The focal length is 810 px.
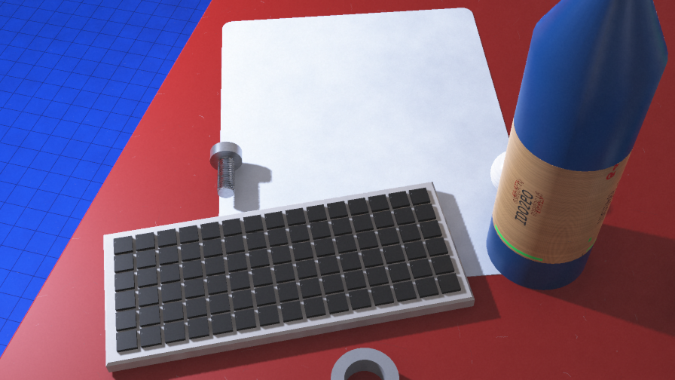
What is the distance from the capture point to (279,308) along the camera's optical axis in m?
0.66

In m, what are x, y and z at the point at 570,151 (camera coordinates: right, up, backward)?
(0.160, 0.026, -0.554)

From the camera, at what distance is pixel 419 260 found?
687 mm

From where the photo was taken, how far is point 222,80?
0.85 meters

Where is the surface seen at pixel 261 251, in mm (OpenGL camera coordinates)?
(-66, -53, -694)

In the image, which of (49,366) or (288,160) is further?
(288,160)

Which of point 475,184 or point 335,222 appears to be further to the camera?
point 475,184

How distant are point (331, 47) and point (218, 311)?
1.164 feet

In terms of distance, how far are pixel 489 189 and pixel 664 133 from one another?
195 mm

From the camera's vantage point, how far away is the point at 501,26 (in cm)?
90.7

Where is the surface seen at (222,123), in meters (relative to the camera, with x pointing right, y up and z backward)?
(-0.116, 0.067, -0.815)

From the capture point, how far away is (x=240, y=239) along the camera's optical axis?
0.70 metres

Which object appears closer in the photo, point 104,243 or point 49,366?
point 49,366

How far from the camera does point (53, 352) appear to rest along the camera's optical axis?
0.66 meters

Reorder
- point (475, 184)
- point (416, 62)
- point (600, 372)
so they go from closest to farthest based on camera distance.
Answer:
point (600, 372) < point (475, 184) < point (416, 62)

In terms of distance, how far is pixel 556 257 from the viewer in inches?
25.53

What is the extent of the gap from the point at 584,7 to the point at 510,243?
8.91 inches

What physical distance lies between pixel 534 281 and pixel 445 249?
0.08 metres

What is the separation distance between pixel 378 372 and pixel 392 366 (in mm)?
16

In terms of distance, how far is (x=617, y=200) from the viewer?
0.75 m

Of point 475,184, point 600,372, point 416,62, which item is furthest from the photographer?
point 416,62

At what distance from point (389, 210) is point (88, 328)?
0.903 ft

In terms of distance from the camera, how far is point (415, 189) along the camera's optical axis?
736 mm
